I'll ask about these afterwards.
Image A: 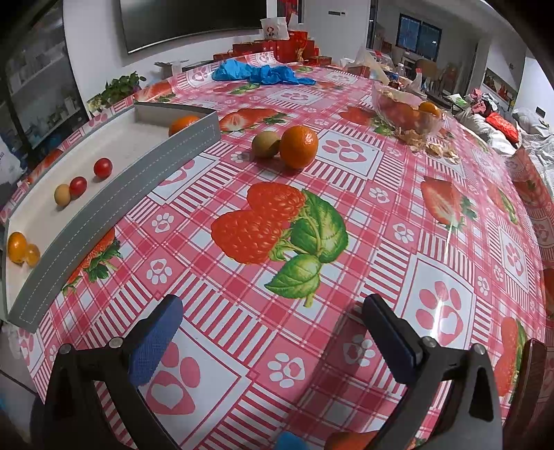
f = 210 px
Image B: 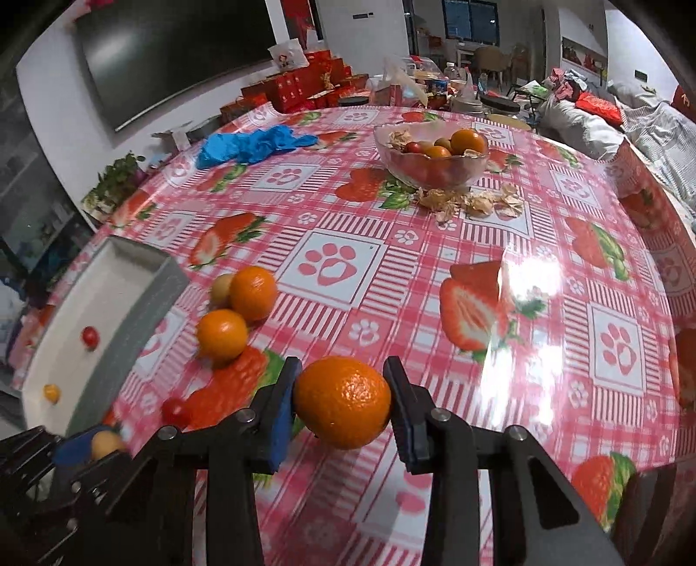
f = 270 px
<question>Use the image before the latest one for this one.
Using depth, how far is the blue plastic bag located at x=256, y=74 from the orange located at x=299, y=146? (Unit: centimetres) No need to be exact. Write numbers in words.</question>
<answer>thirty-six centimetres</answer>
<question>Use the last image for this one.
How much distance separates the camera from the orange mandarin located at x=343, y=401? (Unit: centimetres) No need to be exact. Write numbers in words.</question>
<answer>nine centimetres</answer>
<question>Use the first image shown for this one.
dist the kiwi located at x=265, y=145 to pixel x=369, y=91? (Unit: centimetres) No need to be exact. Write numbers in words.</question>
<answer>thirty-eight centimetres</answer>
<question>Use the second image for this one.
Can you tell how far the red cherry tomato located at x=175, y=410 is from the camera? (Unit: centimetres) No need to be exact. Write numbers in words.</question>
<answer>fourteen centimetres</answer>
